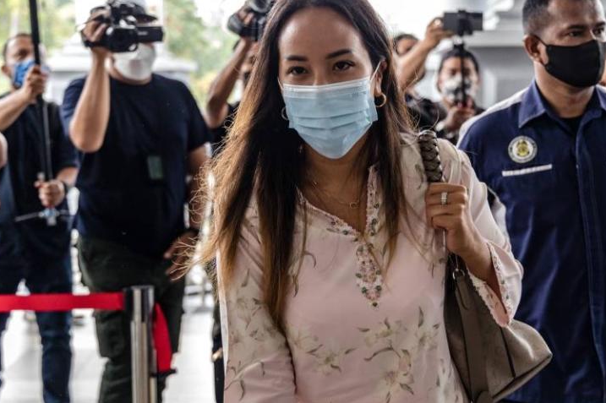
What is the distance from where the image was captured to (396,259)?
2.06 m

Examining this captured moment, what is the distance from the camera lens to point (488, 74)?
7179mm

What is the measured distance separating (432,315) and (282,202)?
37 cm

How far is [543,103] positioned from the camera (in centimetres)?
304

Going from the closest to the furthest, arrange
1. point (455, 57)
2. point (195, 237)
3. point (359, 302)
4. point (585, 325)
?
point (359, 302)
point (585, 325)
point (195, 237)
point (455, 57)

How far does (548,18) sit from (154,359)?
1.93m

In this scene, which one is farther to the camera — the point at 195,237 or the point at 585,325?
the point at 195,237

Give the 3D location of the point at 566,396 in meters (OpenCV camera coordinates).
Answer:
(0.70, 0.52, 2.86)

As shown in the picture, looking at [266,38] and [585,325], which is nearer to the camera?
[266,38]

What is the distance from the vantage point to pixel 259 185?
2163mm

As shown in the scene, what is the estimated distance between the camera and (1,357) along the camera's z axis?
5805 millimetres

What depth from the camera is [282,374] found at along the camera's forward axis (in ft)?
6.74

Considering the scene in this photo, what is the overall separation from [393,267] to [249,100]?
0.48 m

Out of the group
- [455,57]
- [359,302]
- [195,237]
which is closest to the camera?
[359,302]

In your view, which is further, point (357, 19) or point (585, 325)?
point (585, 325)

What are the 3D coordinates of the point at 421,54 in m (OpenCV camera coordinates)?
(0.58, -0.72, 5.28)

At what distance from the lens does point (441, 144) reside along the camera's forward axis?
222 cm

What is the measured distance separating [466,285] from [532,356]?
0.80 ft

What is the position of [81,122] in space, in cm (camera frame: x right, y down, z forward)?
(-91, -32, 448)

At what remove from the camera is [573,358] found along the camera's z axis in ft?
9.45

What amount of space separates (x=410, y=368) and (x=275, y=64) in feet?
2.17

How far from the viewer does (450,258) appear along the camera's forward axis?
2.14 m

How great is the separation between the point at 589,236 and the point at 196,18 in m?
22.7
